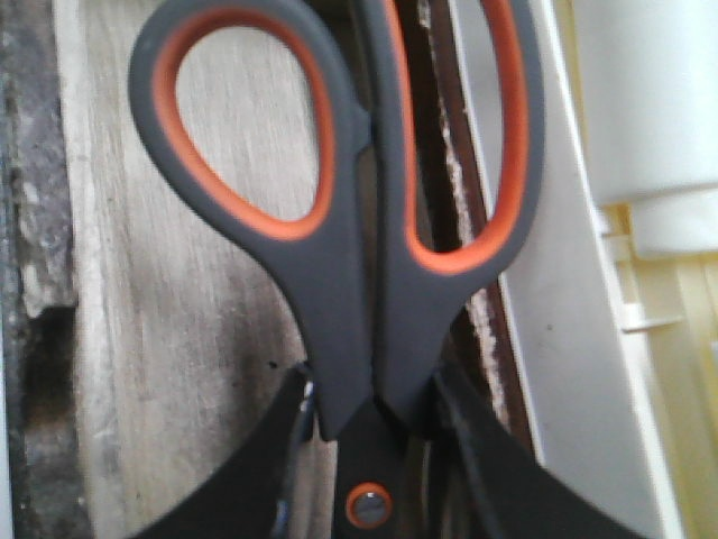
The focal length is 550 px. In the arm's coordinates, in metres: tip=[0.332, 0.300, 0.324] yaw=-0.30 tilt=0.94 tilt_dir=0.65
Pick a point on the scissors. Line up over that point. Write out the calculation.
Scissors: at (379, 392)
Where the gripper would land: (216, 431)
Offset right in the picture: about -0.008 m (measured parallel to the ground, though from here the point appears right of the landing spot)
Offset up in the picture: about 0.002 m
Picture right, in the arm's axes = (cos(yaw), sin(yaw)) = (cos(-0.30), sin(-0.30)) = (0.955, -0.296)
Picture up, in the arm's axes = (-sin(yaw), cos(yaw)) = (0.296, 0.955)
Move = offset right * picture right + offset up * picture up = -0.008 * (0.955, -0.296) + 0.002 * (0.296, 0.955) = (-0.007, 0.004) m
Target = tip + move = (0.332, 0.300) + (-0.007, 0.004) = (0.325, 0.304) m
Length of the move = sqrt((-0.007)^2 + 0.004^2) = 0.008 m
Lined up before moving (within 0.02 m)? 0.008 < 0.02, so yes
